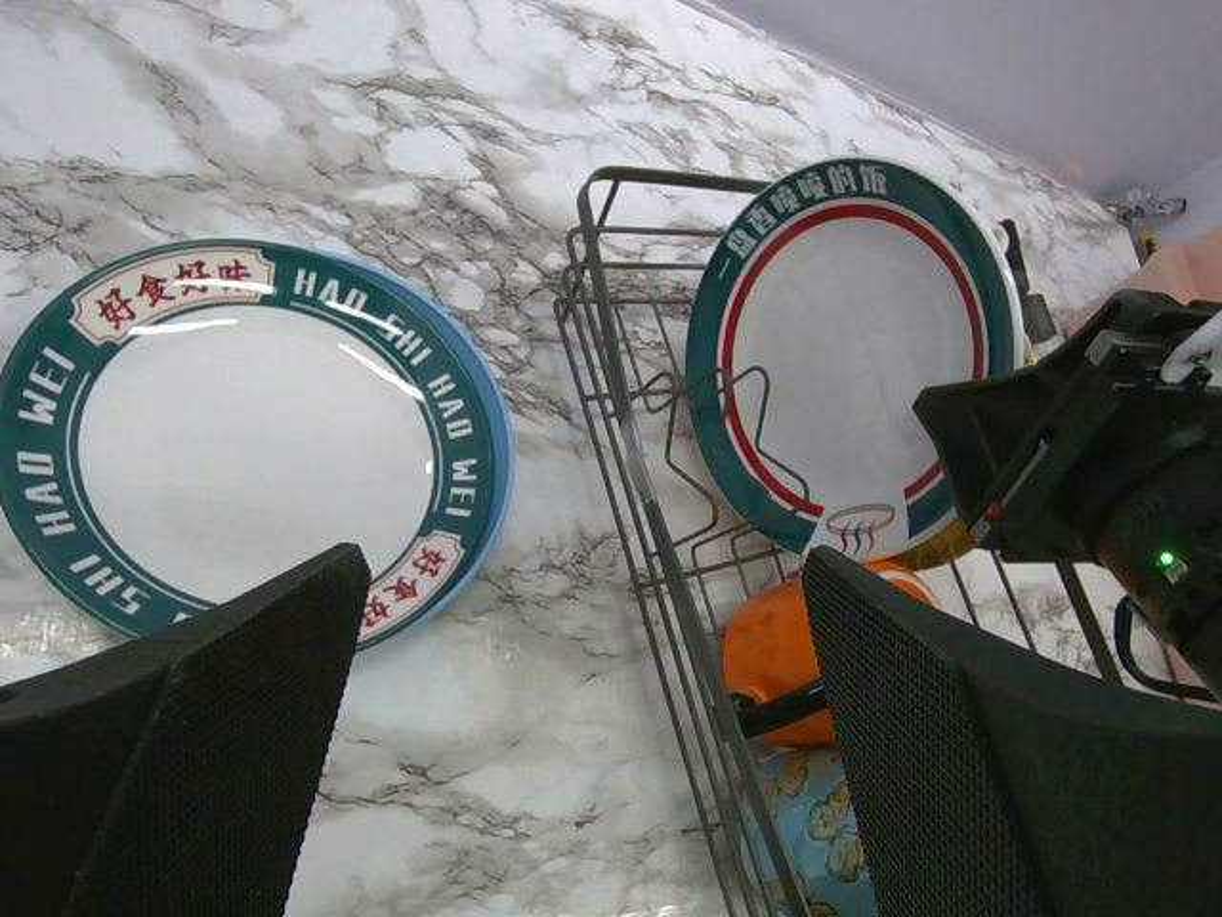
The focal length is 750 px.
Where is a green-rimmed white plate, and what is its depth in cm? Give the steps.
Pixel: (854, 291)
Endpoints: (767, 535), (924, 176)
Size in pixels = sqrt((924 - 767)^2 + (535 - 176)^2) = 392 px
Real size: about 19.5 cm
Distance from the camera = focal length * real size / size in pixels = 750 * 19.5 / 392 = 37.3 cm
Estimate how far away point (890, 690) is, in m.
0.105
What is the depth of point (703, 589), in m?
0.438
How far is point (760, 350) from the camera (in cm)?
41.7
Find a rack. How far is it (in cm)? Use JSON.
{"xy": [697, 558], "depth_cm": 44.6}
